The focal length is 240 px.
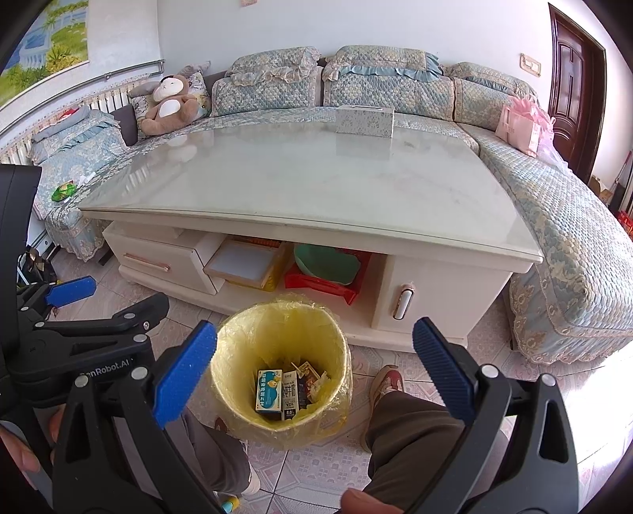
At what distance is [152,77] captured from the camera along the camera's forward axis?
1.657 m

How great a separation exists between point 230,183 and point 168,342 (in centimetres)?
61.0

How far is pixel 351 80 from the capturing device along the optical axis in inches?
52.99

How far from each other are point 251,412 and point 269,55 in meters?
2.192

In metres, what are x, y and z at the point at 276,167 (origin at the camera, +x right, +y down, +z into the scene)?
(-0.094, -0.201, 0.532)

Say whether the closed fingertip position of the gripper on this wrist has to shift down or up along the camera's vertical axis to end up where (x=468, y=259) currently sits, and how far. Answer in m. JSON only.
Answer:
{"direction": "up", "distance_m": 0.028}

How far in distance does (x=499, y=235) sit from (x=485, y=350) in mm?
516

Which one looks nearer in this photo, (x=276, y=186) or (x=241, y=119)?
(x=276, y=186)

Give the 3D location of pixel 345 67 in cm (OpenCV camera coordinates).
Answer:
(19.8, -131.1, 133.3)

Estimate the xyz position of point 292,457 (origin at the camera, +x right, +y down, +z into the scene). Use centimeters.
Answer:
(-6.3, 51.4, 45.0)

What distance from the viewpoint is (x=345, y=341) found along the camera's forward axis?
402mm

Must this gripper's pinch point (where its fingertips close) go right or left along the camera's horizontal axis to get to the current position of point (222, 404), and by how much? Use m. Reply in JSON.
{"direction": "left", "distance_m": 0.153}

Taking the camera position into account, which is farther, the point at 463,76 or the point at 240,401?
the point at 463,76

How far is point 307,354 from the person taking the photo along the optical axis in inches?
22.00

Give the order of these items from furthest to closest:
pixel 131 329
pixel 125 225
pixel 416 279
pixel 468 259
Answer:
pixel 125 225 → pixel 416 279 → pixel 468 259 → pixel 131 329

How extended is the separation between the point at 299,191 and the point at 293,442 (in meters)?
0.438

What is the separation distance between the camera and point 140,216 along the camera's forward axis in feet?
1.570

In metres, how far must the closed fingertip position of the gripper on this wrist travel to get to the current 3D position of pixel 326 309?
0.327

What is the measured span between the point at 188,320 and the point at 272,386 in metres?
0.452

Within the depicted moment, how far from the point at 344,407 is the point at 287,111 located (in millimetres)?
1635

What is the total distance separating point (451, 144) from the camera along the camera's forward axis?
26.48 inches

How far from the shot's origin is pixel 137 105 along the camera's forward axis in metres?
1.452

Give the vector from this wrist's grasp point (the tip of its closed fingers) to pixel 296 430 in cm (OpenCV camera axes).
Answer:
(-3.2, 22.6, 16.2)

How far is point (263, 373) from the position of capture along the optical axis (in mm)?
532

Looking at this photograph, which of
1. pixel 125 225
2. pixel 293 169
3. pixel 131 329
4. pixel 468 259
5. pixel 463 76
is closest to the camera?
pixel 131 329

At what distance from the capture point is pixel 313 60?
1401 mm

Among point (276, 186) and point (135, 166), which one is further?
point (135, 166)
